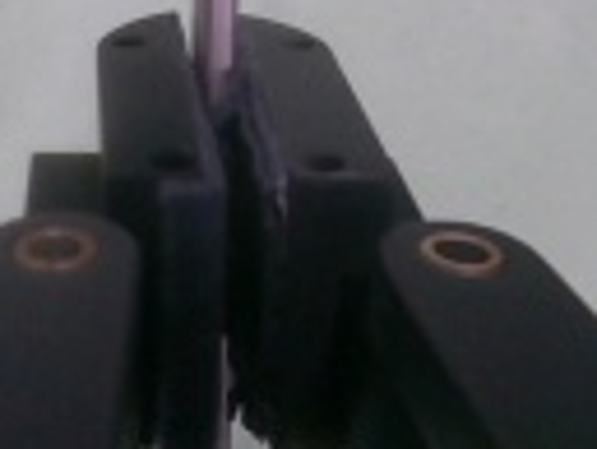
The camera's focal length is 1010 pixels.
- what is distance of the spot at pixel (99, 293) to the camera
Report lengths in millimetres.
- Depth: 73 millimetres.
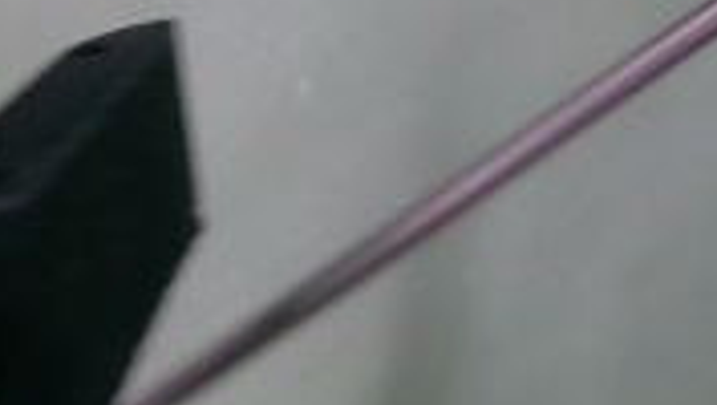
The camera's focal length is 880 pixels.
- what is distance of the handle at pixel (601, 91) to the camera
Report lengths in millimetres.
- Depth: 180 millimetres.
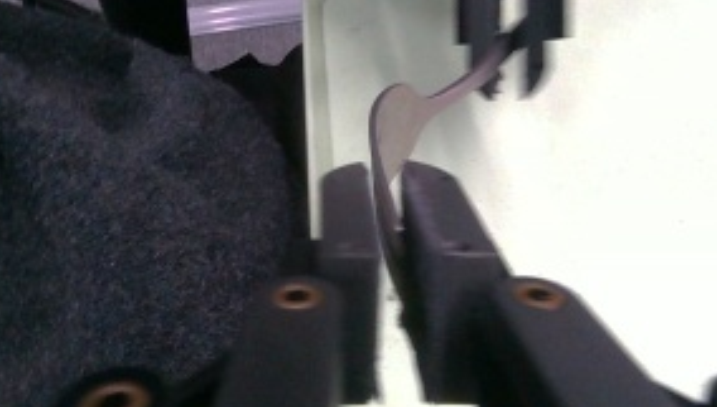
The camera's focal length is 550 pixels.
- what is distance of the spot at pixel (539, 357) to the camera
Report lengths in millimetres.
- Depth: 63 millimetres.
